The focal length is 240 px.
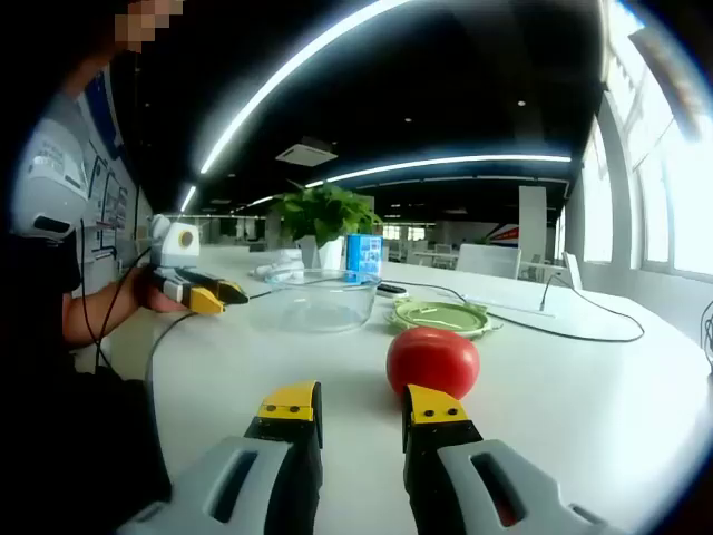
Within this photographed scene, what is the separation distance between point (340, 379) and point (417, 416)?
128 mm

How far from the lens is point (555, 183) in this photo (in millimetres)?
3760

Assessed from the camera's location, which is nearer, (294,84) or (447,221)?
(294,84)

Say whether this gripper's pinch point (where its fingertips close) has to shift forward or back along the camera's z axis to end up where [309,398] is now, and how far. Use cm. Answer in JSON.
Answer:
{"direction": "back", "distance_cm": 4.2}

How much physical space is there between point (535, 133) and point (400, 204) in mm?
4073

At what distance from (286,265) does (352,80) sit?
2633mm

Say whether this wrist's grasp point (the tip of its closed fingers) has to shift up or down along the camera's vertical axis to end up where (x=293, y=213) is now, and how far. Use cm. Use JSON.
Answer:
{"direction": "up", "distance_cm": 23.6}

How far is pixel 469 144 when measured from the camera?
10.559 ft

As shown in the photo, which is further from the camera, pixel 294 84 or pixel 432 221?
pixel 432 221

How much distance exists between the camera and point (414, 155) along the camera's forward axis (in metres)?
3.968

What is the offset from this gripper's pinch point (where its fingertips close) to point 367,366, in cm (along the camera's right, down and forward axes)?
(-1.2, 3.4, 9.0)

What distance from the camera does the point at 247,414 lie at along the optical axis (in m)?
0.127

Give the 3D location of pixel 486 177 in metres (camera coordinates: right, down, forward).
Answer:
(2.596, -2.119, 4.390)

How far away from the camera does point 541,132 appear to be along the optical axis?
86.38 inches

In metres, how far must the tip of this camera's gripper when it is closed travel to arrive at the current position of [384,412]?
0.049

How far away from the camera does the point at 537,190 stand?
13.972 ft

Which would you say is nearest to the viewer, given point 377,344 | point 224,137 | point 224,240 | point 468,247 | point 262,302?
point 377,344

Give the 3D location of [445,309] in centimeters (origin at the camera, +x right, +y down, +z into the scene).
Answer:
(14.0, 6.3, 41.0)

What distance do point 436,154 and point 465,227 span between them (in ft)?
7.535

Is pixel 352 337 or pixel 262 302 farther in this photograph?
pixel 262 302

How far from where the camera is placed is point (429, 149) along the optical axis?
368.1 cm

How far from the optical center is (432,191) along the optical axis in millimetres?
5558

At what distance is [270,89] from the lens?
1.917m

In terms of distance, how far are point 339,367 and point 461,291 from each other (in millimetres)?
513

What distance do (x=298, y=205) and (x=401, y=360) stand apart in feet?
2.035

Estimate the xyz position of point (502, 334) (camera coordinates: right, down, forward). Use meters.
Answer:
(0.199, 0.089, 0.299)

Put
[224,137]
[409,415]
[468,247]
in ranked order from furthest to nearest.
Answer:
[224,137] → [468,247] → [409,415]
